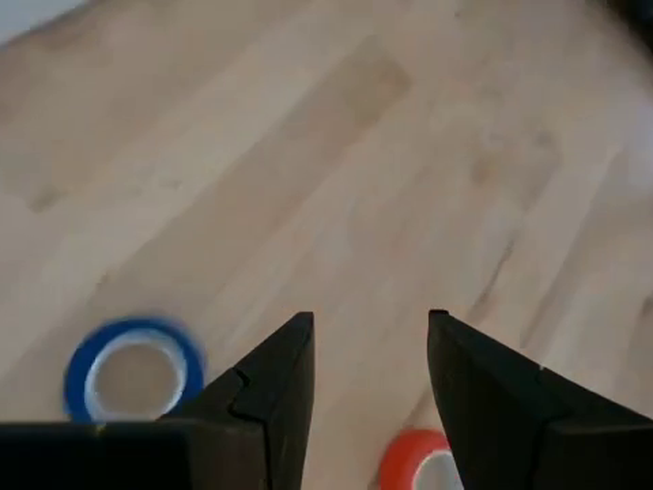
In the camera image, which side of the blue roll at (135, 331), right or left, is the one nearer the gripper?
right
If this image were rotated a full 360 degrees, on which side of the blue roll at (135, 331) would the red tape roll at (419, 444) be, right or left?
right
